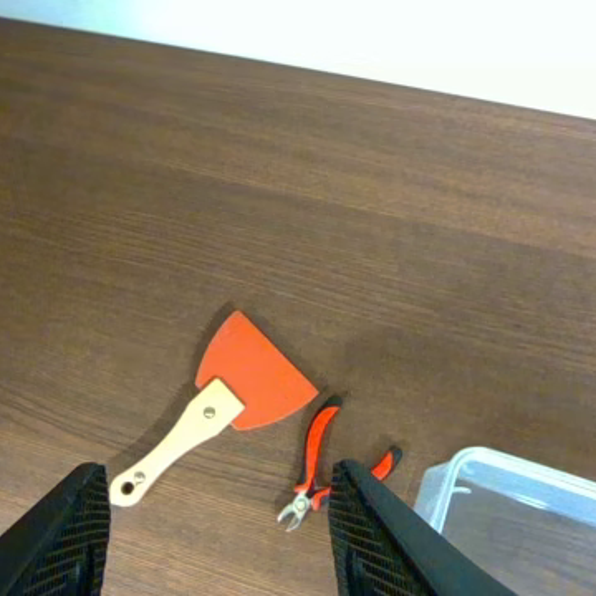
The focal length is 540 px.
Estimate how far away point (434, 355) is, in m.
0.461
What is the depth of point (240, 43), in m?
0.562
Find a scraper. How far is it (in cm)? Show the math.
Pixel: (252, 386)
Edges: (122, 506), (279, 349)
Size in the image = √((279 - 122)² + (506 - 349)²) = 222 px
Physical size ≈ 18.0 cm
Distance = focal length × physical size / size in the image = 540 × 18.0 / 222 = 43.8 cm
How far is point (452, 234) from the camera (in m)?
0.495
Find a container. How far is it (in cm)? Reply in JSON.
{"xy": [565, 537], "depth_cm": 41.1}
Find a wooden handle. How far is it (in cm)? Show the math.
Pixel: (212, 411)
Edges: (118, 504), (231, 392)
Size in the image = √((231 - 118)² + (504 - 392)²) = 159 px
Physical size ≈ 12.7 cm
Distance = focal length × physical size / size in the image = 540 × 12.7 / 159 = 43.1 cm
